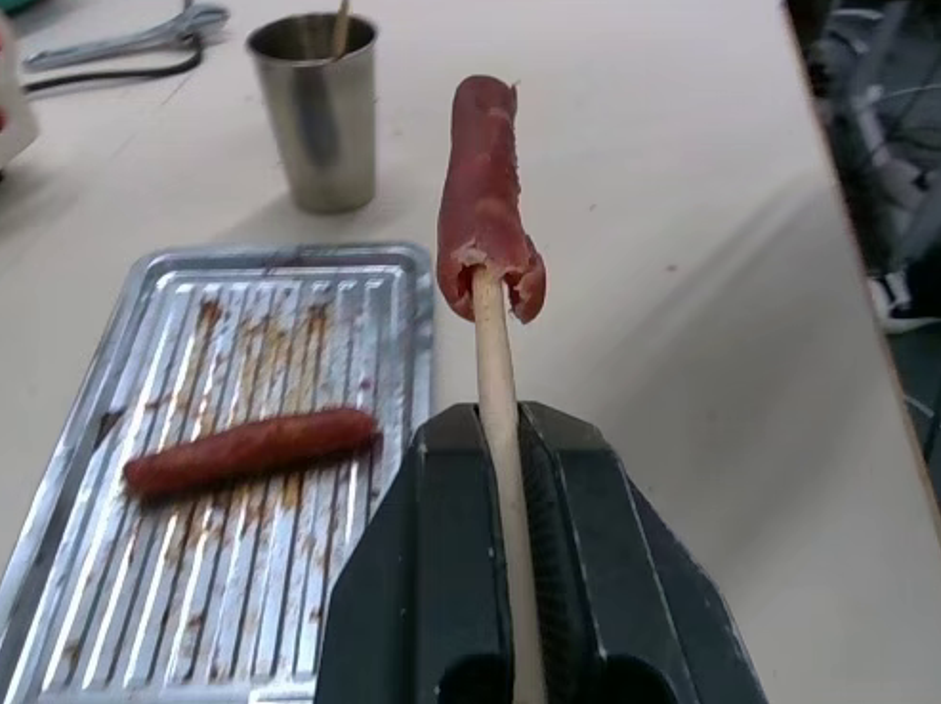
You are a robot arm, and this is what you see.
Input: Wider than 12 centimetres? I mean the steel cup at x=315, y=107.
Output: nope
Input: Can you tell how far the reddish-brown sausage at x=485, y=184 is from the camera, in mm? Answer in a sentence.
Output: The distance between the lens and the reddish-brown sausage at x=485, y=184 is 140 millimetres.
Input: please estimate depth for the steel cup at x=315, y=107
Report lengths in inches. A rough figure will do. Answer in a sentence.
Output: The estimated depth of the steel cup at x=315, y=107 from the camera is 14 inches.
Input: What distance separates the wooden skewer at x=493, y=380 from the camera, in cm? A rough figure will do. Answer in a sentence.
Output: The wooden skewer at x=493, y=380 lies at roughly 10 centimetres from the camera.
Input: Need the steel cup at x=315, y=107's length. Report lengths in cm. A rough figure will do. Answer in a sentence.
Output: Measured end to end, the steel cup at x=315, y=107 is approximately 10 centimetres.
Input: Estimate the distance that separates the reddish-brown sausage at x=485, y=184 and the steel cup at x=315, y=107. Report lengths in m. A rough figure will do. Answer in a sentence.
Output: The distance separating the reddish-brown sausage at x=485, y=184 and the steel cup at x=315, y=107 is roughly 0.23 metres.
